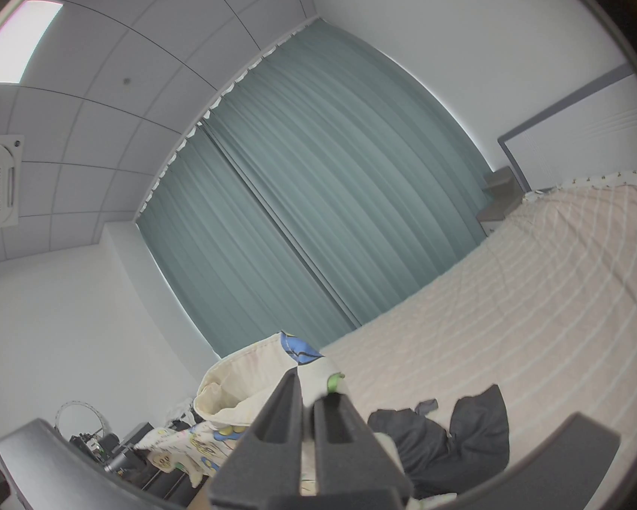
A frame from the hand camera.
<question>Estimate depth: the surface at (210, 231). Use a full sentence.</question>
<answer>As far as I can tell, the surface at (210, 231) is 1.8 metres from the camera.</answer>
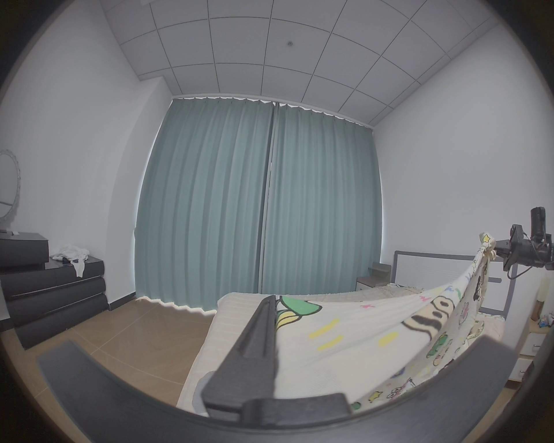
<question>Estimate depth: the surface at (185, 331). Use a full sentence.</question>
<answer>As far as I can tell, the surface at (185, 331) is 1.1 metres from the camera.</answer>
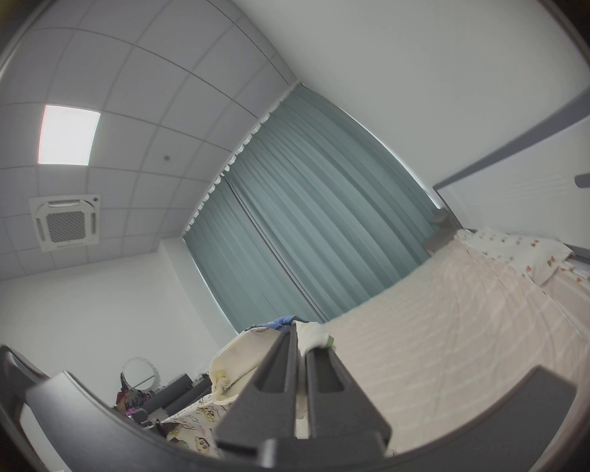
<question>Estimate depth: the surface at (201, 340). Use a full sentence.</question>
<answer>As far as I can tell, the surface at (201, 340) is 2.4 metres from the camera.</answer>
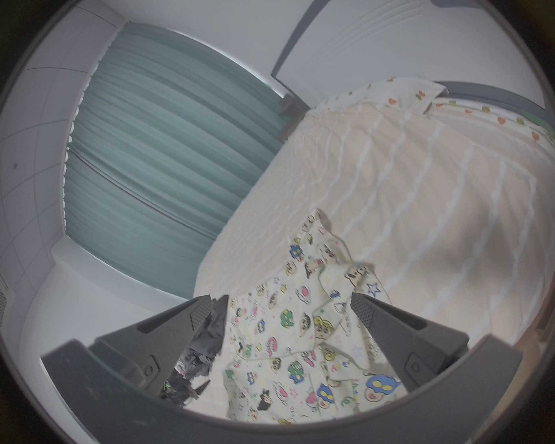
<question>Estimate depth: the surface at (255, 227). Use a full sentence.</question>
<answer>As far as I can tell, the surface at (255, 227) is 0.8 metres from the camera.</answer>
